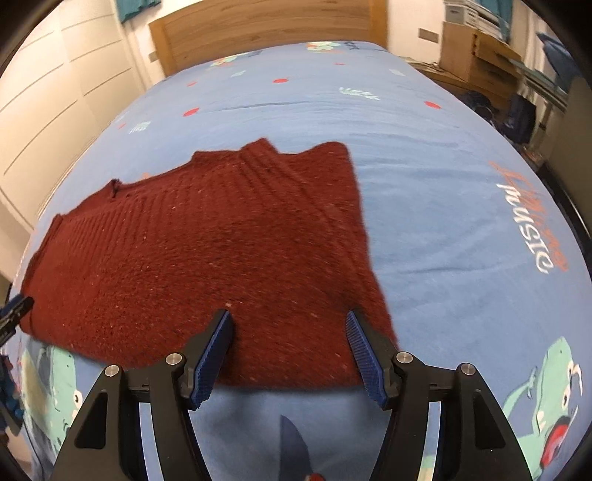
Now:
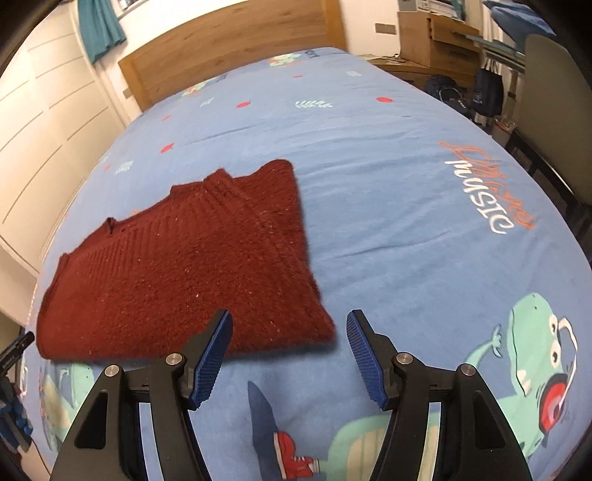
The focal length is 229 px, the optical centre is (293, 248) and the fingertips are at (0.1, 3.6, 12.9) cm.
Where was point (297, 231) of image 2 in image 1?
[361, 234]
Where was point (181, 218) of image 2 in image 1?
[207, 191]
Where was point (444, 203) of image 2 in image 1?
[498, 229]
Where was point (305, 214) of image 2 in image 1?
[364, 213]
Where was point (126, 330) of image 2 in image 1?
[120, 333]
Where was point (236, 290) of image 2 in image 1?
[288, 306]
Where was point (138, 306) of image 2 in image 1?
[140, 303]
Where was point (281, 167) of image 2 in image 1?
[339, 151]
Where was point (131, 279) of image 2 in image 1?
[132, 261]
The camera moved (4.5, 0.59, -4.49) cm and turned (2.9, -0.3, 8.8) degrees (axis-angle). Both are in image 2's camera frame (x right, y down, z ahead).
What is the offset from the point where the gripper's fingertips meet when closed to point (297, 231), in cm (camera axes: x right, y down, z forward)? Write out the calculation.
In image 1: (361, 234)
Lens distortion: small
Corrected for the turn = (361, 234) rotated by (-2.9, 0.3, -8.8) degrees = (360, 235)
Parallax in x = 360 - 297 = 63 px
Pixels from centre = 360 - 293 = 67 px
Depth = (focal length * move right - pixels from centre * move ahead) / parallax = (229 * 4.5 - 67 * (-4.49)) / 63 = (1030.5 - (-300.83)) / 63 = 1331.33 / 63 = 21.1 cm
Right of the camera = (x - centre x) * depth / focal length = (297 - 293) * 21.1 / 229 = 0.4 cm
Down from the camera = (y - centre y) * depth / focal length = (231 - 248) * 21.1 / 229 = -1.6 cm
Offset = (right, down, depth) - fingertips = (0.4, -1.6, 21.1) - (0.1, 3.6, 12.9) = (0.3, -5.2, 8.2) cm
Between the fingers? no
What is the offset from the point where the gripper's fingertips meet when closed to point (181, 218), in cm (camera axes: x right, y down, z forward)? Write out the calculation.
In image 1: (207, 191)
Lens distortion: too large to triangulate
Depth by eye ≈ 24.5 cm
Right of the camera ≈ -13.1 cm
Down from the camera ≈ -3.6 cm
Offset = (right, down, depth) - fingertips = (-13.1, -3.6, 24.5) - (0.1, 3.6, 12.9) = (-13.2, -7.2, 11.6) cm
Between the fingers? no
